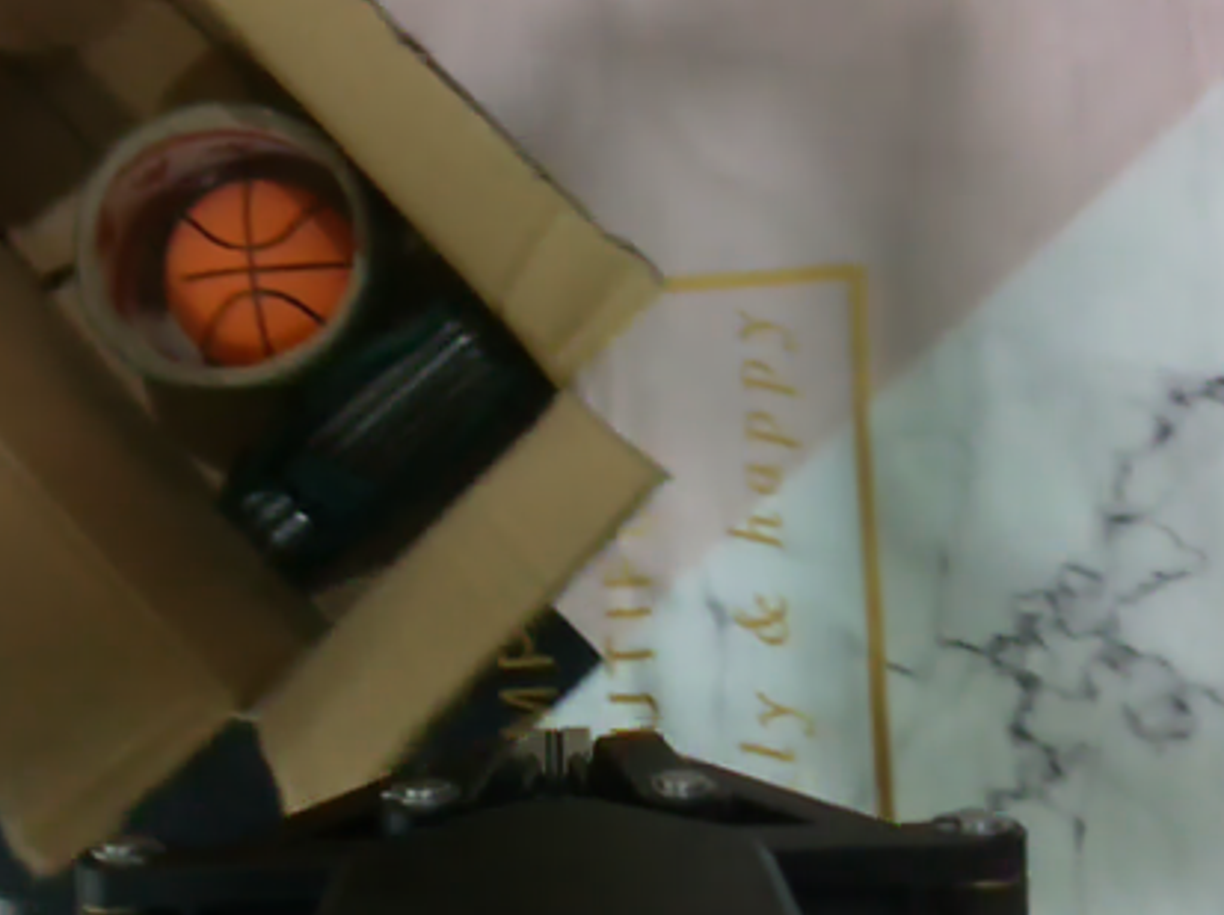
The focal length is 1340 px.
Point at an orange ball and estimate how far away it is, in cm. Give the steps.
Position in the image: (262, 250)
Edges: (167, 272), (351, 272)
Apparent size = 351 - 167 = 184 px
True size ≈ 5.3 cm
Distance = focal length * true size / apparent size = 1340 * 5.3 / 184 = 38.6 cm
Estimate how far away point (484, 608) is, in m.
0.281
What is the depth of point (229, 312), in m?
0.385
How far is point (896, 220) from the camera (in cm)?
44.6
